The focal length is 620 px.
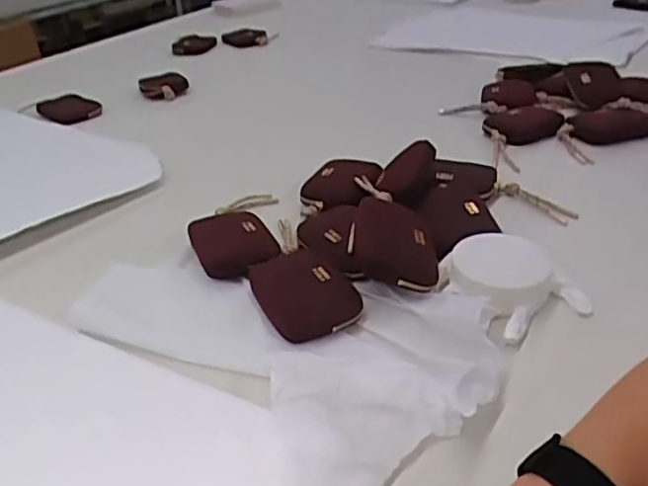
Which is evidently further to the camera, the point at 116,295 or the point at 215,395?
the point at 116,295

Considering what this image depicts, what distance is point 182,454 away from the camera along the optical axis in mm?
443

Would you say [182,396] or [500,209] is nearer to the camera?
[182,396]

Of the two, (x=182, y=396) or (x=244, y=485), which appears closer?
(x=244, y=485)

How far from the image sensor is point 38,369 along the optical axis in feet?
1.749

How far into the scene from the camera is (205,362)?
54.3 centimetres

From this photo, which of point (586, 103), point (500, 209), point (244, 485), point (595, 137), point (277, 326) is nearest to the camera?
point (244, 485)

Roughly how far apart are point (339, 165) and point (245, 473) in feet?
1.639

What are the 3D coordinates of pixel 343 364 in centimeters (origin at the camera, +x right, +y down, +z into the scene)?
(1.6, 10.0, 51.0)

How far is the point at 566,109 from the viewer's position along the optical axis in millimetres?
973

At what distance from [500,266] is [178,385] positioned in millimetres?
339

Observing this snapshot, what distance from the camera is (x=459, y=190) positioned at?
29.18 inches

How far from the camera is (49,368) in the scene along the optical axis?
1.747 feet

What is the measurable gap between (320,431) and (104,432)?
0.540ft

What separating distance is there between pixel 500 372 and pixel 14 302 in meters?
0.461

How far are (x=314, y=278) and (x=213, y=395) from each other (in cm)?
15.6

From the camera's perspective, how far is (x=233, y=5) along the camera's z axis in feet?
7.229

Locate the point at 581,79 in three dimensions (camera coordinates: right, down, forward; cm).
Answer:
(42.1, -26.7, 101.0)

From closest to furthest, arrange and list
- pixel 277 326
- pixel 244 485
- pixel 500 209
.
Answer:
pixel 244 485, pixel 277 326, pixel 500 209

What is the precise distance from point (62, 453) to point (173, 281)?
0.211 metres

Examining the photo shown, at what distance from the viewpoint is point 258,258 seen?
0.648m

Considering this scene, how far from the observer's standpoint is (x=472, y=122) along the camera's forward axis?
1.061m

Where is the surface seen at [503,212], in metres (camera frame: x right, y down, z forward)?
(0.227, -0.038, 0.784)
